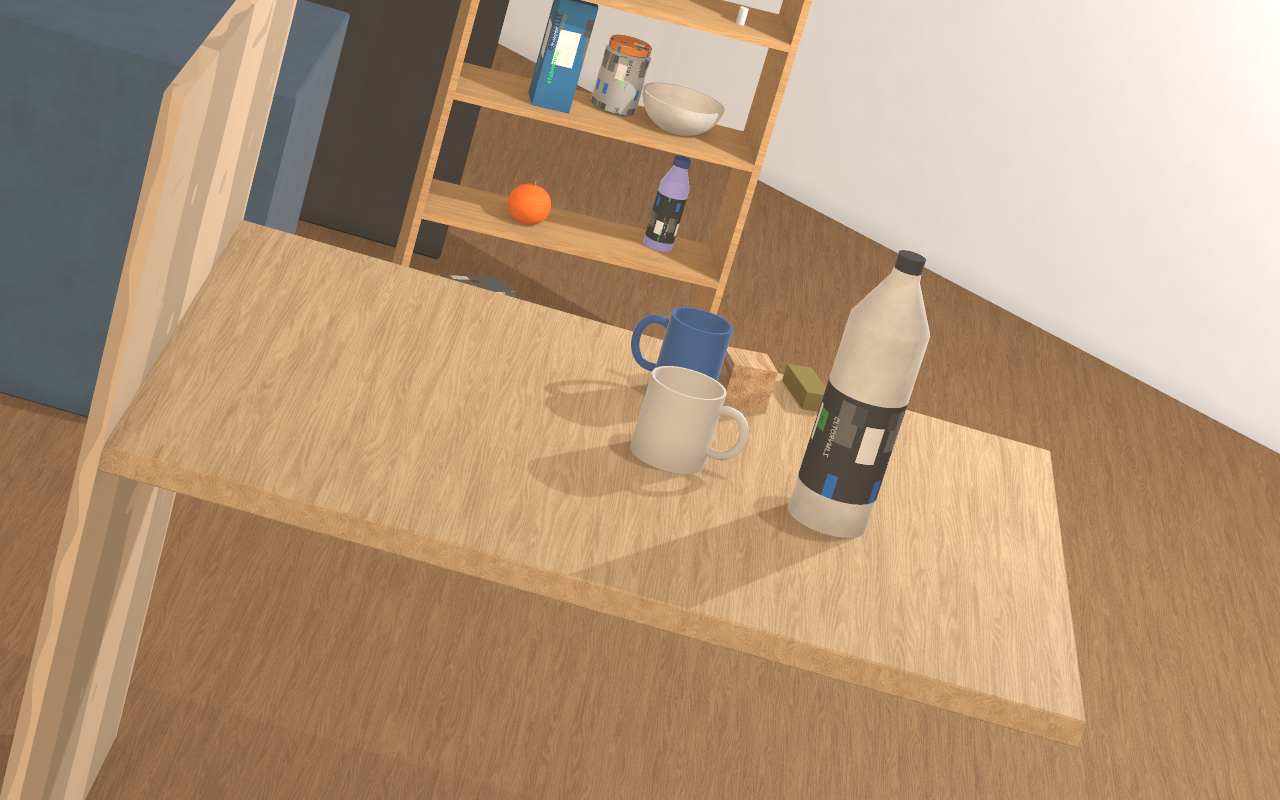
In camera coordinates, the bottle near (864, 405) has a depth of 11.3 feet.
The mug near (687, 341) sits 12.1 feet from the camera.
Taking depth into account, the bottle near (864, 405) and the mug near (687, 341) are 1.0 feet apart.
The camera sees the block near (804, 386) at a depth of 12.6 feet.
